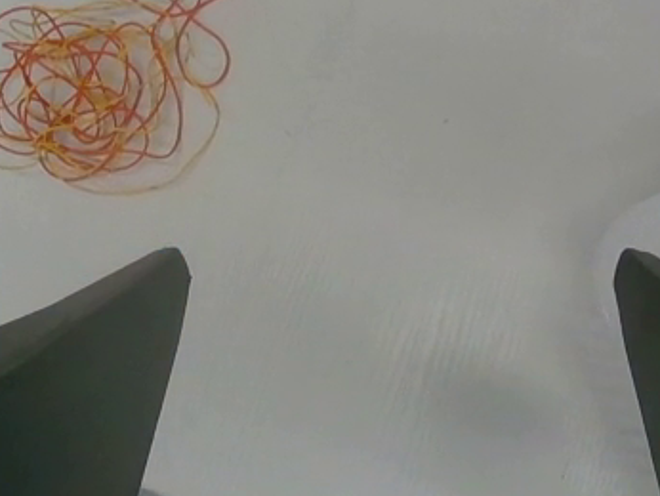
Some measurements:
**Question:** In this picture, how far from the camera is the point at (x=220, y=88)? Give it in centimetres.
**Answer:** 48.3

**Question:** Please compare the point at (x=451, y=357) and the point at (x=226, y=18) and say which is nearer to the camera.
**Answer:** point at (x=451, y=357)

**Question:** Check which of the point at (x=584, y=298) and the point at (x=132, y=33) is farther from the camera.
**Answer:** point at (x=132, y=33)

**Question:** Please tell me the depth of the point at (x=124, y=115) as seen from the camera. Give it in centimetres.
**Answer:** 49.5

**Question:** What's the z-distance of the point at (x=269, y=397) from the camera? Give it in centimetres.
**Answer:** 44.5

